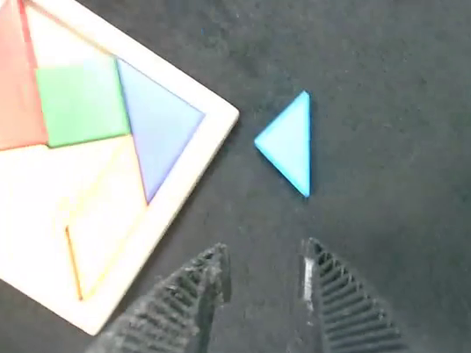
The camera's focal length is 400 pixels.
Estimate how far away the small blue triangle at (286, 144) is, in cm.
18.9
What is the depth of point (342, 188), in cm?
19.5
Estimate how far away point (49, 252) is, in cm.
17.9
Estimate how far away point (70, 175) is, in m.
0.181
